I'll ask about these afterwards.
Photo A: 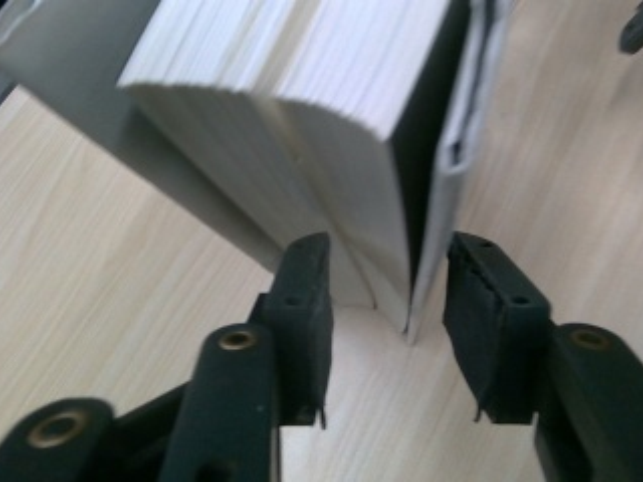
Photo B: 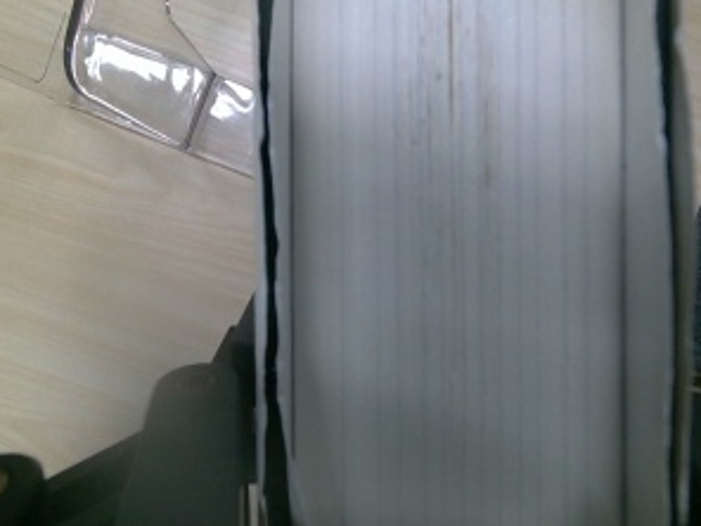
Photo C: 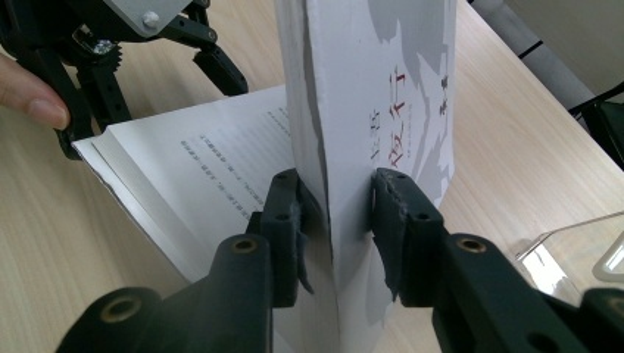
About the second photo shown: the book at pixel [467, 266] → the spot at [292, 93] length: 31mm
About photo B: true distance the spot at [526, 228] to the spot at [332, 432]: 35mm
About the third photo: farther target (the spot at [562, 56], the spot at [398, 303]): the spot at [562, 56]
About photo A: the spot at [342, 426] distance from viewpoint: 233mm
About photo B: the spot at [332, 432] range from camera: 66mm
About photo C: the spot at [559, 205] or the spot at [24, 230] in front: the spot at [24, 230]
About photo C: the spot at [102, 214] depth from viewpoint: 211mm
